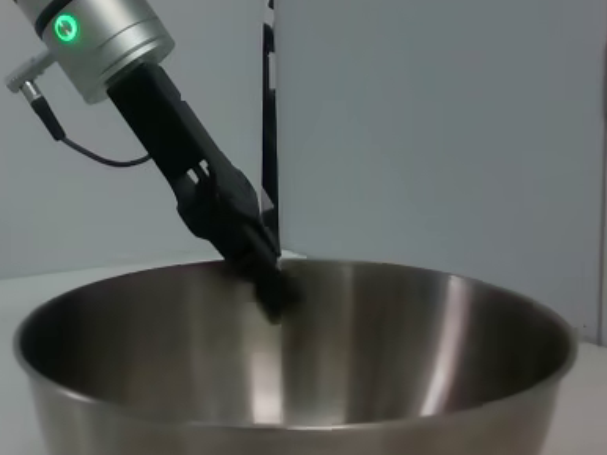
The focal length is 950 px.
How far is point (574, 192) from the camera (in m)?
0.656
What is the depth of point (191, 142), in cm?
47.0
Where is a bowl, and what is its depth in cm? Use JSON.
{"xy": [189, 444], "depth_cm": 27.9}
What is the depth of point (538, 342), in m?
0.373
